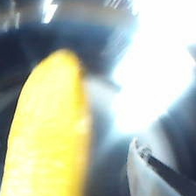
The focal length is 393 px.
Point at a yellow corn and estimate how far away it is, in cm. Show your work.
Location: (46, 159)
Opposite edges: (4, 166), (85, 180)
Size in pixels = √((85 - 4)² + (180 - 166)²) = 82 px
True size ≈ 3.6 cm
Distance from the camera = focal length × true size / size in pixels = 393 × 3.6 / 82 = 17.3 cm
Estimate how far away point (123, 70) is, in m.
0.21
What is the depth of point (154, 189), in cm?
9.7
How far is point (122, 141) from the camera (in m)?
0.21
